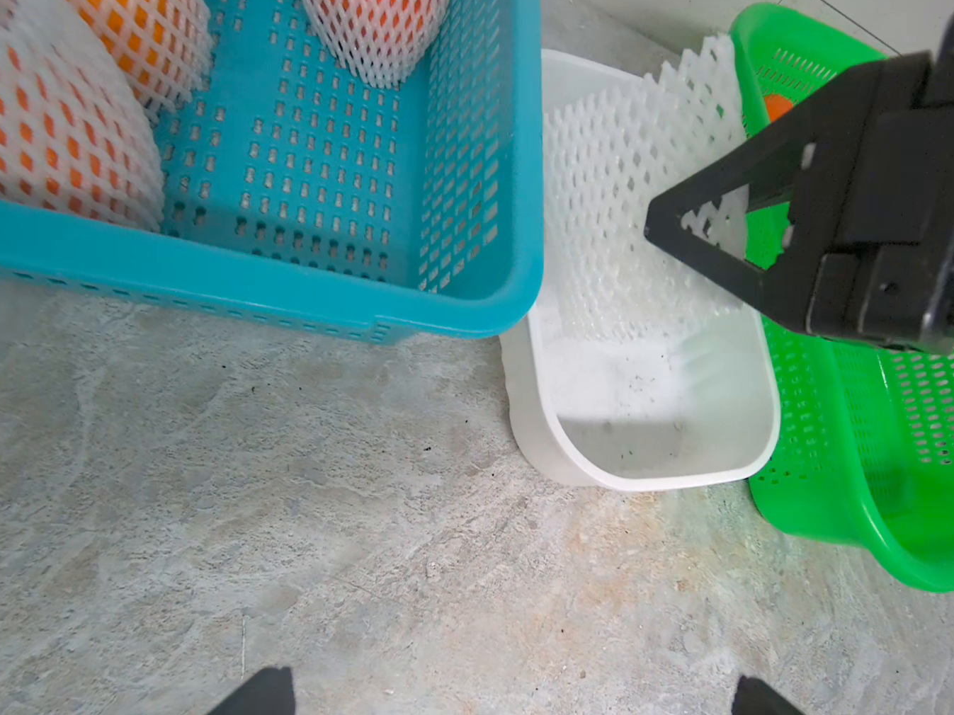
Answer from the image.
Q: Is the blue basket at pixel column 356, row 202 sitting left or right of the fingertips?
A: left
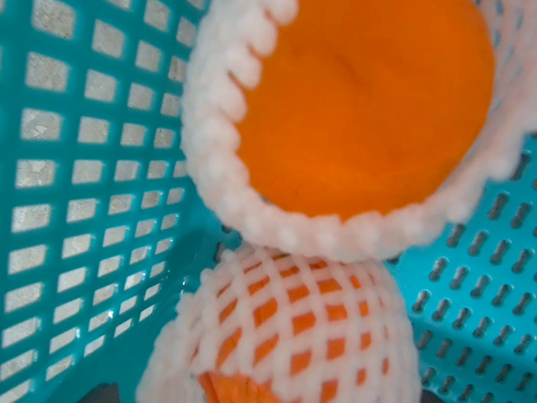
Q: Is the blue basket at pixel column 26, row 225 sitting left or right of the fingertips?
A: left
